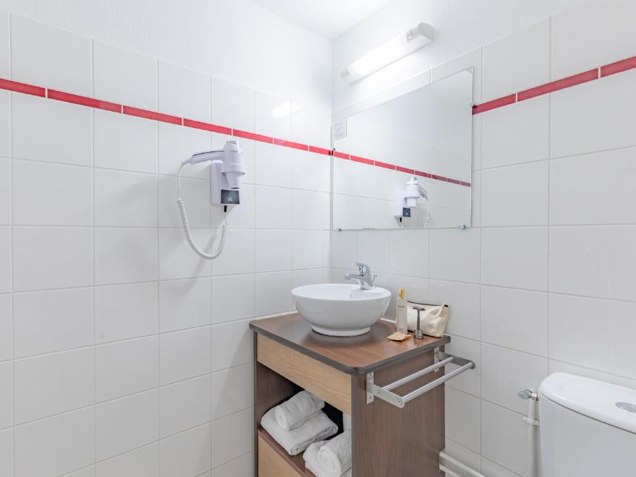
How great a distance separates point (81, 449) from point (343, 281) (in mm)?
1281

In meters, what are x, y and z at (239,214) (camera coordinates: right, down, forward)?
(-0.36, -0.11, 1.51)

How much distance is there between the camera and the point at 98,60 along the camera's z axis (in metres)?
1.17

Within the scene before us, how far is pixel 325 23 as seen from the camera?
68.9 inches

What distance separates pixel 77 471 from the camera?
113cm

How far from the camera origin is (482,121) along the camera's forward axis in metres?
1.24

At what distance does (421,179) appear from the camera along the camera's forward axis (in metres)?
1.47

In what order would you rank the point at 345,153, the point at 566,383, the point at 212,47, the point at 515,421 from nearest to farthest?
the point at 566,383
the point at 515,421
the point at 212,47
the point at 345,153

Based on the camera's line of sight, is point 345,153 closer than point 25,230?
No

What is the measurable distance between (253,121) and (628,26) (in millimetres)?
1328

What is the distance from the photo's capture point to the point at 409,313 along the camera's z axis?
1387mm

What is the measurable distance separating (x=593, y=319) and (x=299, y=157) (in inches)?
53.2

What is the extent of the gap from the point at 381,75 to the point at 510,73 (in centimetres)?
63

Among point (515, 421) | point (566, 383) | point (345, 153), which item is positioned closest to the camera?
point (566, 383)

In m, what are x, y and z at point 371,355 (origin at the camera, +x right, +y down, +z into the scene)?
(0.18, 0.40, 1.13)

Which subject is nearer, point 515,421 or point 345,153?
point 515,421

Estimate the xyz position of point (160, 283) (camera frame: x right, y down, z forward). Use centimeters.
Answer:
(-62, 18, 130)

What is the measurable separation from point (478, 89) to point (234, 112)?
101cm

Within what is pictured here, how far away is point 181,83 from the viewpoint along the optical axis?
53.4 inches

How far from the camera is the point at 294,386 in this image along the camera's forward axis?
1.68m

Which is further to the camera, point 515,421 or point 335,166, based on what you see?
point 335,166

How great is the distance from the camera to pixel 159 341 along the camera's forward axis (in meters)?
1.30

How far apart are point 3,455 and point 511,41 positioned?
2126 millimetres
